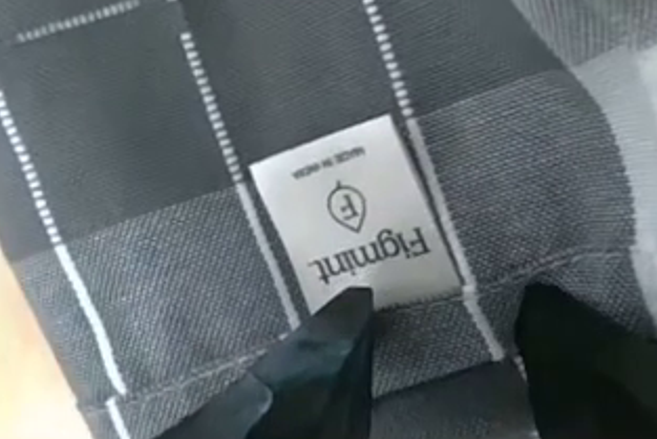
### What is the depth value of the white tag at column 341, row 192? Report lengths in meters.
0.107 m, roughly.

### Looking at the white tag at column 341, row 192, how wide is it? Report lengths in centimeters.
2.4 cm, roughly.

